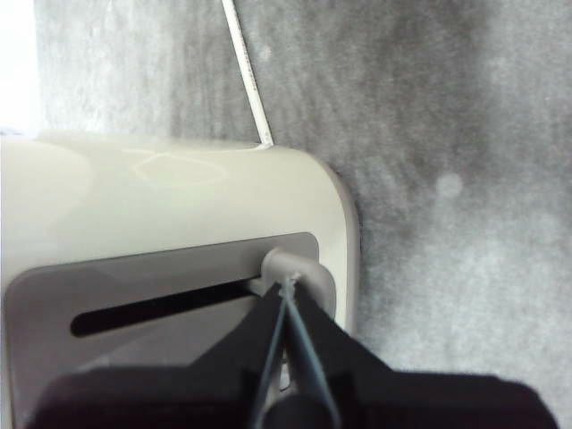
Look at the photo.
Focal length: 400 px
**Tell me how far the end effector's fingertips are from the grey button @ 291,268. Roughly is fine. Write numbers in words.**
twenty-one millimetres

